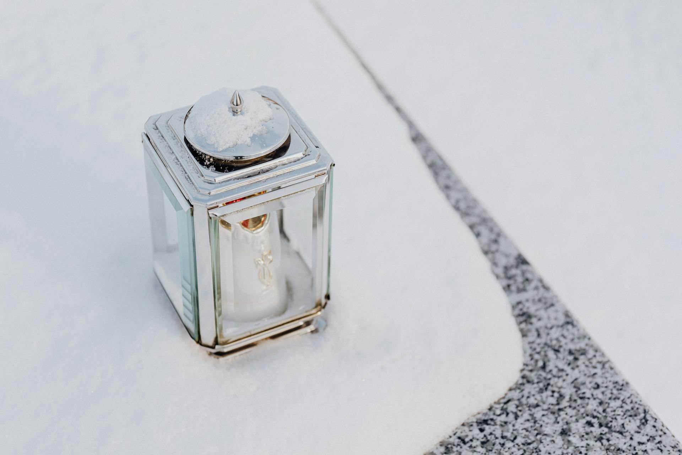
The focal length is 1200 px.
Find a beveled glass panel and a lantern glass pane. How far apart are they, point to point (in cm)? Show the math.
Beveled glass panel: at (173, 245), depth: about 131.2 cm
Lantern glass pane: at (266, 264), depth: about 126.1 cm
Offset across the image: about 10.7 cm
Depth offset = 131.2 - 126.1 = 5.1 cm
Total distance = sqrt(offset across the image^2 + depth offset^2) = sqrt(10.7^2 + 5.1^2) = 11.9 cm
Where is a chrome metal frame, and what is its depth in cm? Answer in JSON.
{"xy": [242, 196], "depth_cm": 114.2}
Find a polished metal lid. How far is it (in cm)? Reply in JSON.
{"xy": [257, 140], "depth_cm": 115.6}
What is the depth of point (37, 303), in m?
1.331
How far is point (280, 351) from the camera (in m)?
1.332
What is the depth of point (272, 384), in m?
1.300
